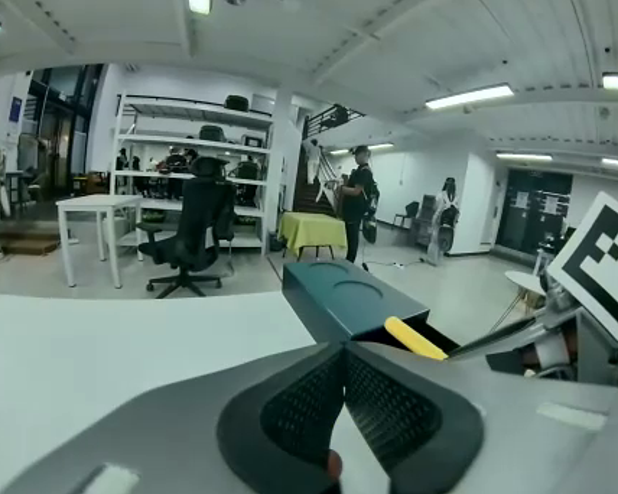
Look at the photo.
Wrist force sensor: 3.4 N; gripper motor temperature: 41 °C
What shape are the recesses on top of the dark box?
Round, circular
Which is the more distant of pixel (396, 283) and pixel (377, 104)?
Pixel (377, 104).
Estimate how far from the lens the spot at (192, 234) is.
1.55 meters.
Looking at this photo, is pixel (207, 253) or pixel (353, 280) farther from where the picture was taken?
Pixel (207, 253).
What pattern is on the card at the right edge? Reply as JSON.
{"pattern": "black and white blocky squares, like a fiducial marker"}
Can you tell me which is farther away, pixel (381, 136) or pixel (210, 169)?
Pixel (381, 136).
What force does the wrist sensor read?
The wrist force sensor reads 3.4 N.
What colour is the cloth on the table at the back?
Yellow-green
